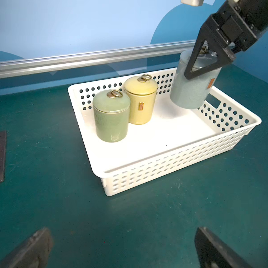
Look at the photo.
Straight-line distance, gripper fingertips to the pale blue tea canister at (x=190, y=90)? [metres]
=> 0.284 metres.
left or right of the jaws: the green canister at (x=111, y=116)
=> Left.
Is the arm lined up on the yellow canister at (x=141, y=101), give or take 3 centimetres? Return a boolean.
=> False
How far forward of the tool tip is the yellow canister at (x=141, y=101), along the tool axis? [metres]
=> 0.285 metres.
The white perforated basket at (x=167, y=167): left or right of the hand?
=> Right.
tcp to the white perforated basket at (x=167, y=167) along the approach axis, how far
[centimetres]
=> 16.5 centimetres.
